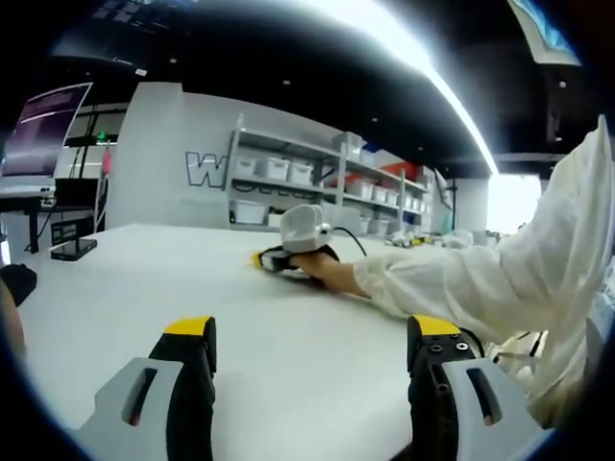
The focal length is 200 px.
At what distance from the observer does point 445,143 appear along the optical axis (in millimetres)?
3203

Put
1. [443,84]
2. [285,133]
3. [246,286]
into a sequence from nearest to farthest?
1. [246,286]
2. [443,84]
3. [285,133]

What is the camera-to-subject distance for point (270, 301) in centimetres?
25.8

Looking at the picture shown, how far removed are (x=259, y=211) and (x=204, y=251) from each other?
83.37 inches

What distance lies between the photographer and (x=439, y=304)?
0.19 metres

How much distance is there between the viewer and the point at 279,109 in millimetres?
2816

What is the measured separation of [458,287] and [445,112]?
11.354ft

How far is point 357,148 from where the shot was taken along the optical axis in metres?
2.96

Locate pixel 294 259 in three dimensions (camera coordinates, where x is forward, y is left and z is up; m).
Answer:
(0.335, 0.027, -0.050)

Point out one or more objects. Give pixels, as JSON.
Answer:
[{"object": "table", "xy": [115, 279]}, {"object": "small black stand", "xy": [71, 252]}]

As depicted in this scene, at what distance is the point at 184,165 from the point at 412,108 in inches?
133.65

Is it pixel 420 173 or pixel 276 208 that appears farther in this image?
pixel 420 173

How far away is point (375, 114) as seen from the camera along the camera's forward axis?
282.0cm

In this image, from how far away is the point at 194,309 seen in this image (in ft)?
0.62

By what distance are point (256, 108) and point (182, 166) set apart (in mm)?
1415

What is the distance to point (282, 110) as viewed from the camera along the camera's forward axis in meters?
2.88

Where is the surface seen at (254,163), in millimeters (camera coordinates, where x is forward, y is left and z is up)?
(2339, 693, 805)

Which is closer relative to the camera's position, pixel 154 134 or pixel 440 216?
pixel 154 134
